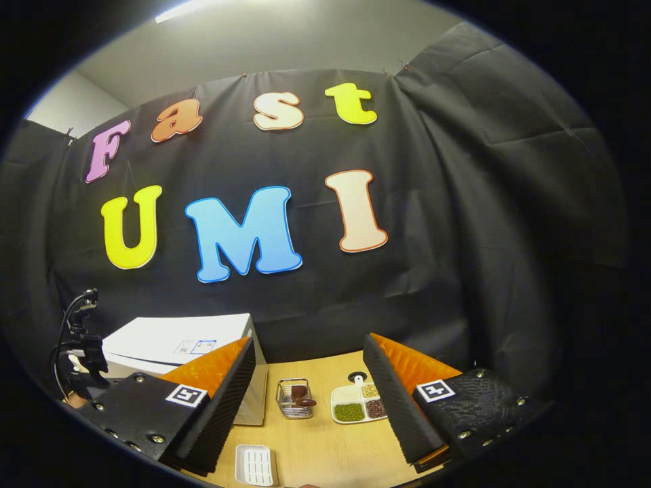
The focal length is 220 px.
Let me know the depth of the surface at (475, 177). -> 55.5 cm
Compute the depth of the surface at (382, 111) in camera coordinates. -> 72.0 cm
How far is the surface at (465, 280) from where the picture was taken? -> 63.7 cm
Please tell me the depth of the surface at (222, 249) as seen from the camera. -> 62.5 cm
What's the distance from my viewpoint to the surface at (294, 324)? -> 65.6 cm
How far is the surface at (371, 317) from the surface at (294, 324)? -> 25.8 cm
